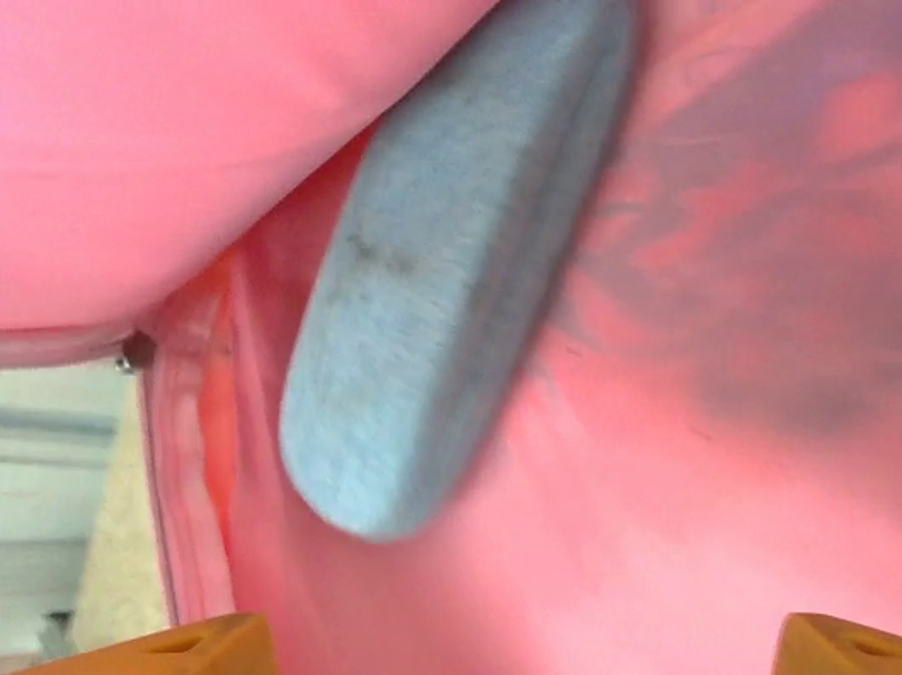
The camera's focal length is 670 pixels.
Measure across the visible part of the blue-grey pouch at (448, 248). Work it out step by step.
Real size ≈ 6.2 cm
Edge pixels: (343, 204), (550, 292)
Apparent size = √((550 − 343)² + (292 − 204)²) = 225 px
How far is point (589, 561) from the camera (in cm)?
16.1
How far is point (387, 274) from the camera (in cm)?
17.0
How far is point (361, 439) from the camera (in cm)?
17.5
